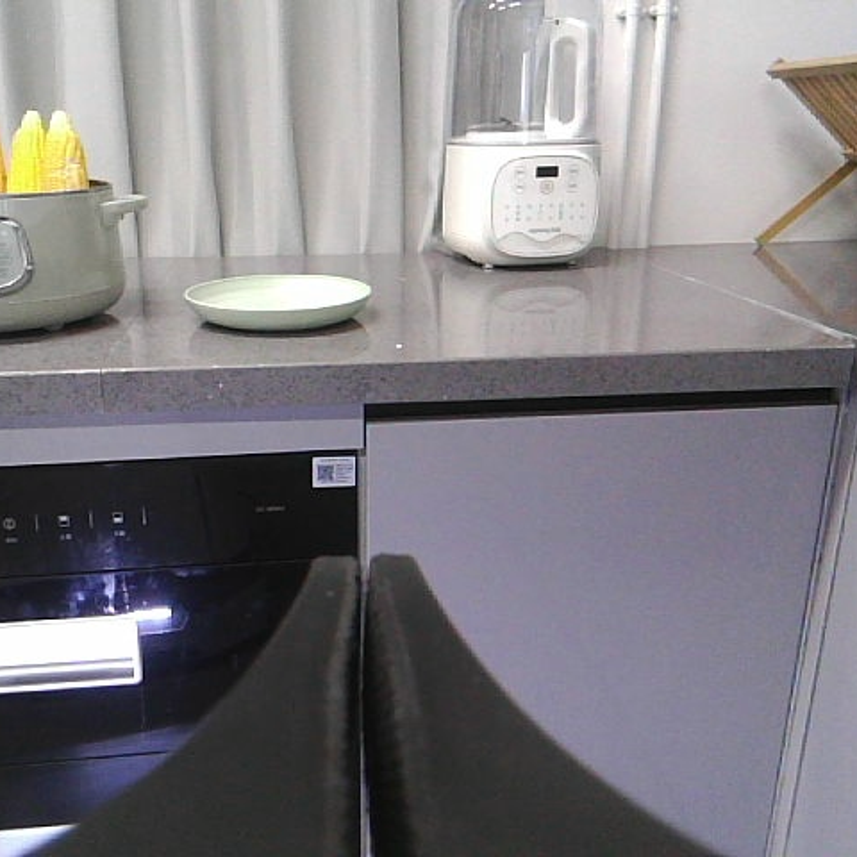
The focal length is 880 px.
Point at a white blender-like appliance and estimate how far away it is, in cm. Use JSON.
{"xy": [522, 150], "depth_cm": 116.6}
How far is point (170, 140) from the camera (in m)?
1.326
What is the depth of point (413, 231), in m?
1.403
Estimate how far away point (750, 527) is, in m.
0.888
